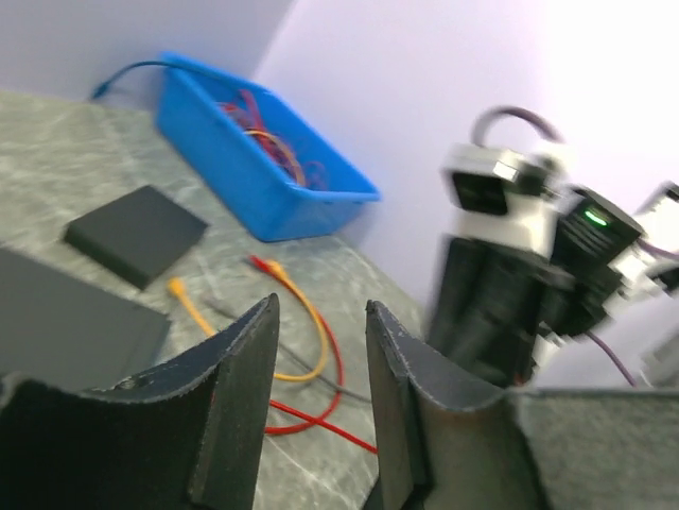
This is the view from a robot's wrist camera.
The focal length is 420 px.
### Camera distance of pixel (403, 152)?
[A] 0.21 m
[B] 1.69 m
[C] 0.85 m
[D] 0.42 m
C

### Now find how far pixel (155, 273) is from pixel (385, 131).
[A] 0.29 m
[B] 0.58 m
B

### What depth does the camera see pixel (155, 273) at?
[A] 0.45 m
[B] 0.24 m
A

